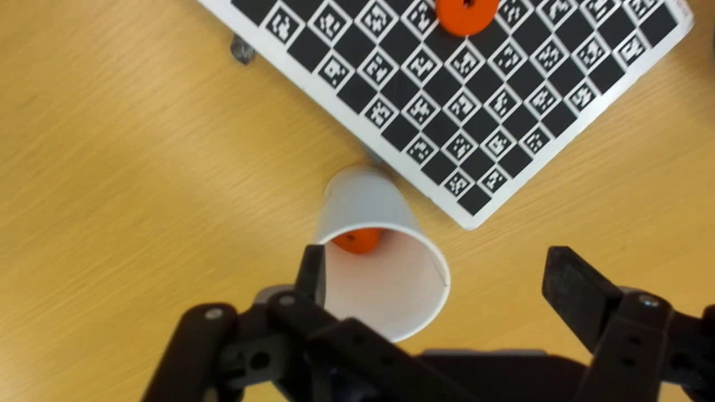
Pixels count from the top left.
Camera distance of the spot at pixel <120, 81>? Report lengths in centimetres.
It's 27.2 centimetres away.

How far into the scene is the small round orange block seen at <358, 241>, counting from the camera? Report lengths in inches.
12.5 inches from the camera.

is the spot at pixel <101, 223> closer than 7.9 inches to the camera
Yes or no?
no

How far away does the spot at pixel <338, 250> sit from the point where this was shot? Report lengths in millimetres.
It's about 319 millimetres away.

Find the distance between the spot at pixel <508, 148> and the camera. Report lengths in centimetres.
29.4 centimetres.

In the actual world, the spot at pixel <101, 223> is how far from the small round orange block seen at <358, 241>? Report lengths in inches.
8.0 inches or so.

